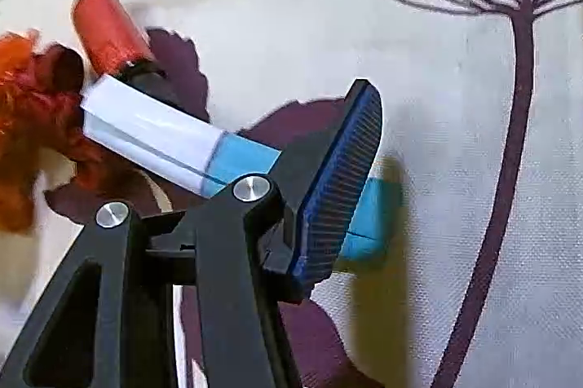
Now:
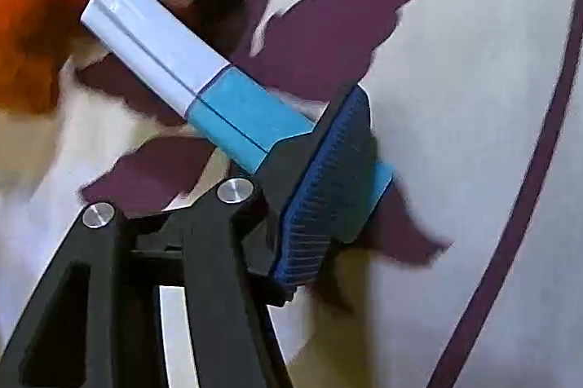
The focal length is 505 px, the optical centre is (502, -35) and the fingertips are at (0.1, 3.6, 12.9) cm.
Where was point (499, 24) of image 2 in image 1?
[430, 160]
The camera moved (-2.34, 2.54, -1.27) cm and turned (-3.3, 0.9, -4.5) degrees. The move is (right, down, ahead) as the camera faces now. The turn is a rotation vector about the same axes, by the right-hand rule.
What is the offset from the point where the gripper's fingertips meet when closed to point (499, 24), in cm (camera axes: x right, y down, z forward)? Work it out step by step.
Same point in image 1: (430, 160)
Lens distortion: too large to triangulate
Depth by eye ≈ 13.8 cm
Right of the camera = (x − centre x) × depth / focal length = (499 − 502) × 13.8 / 505 = -0.1 cm
Down from the camera = (y − centre y) × depth / focal length = (24 − (-35)) × 13.8 / 505 = 1.6 cm
From the fingertips = (right, down, depth) − fingertips = (-0.1, 1.6, 13.8) − (0.1, 3.6, 12.9) = (-0.2, -2.0, 0.9) cm
Between the fingers? maybe
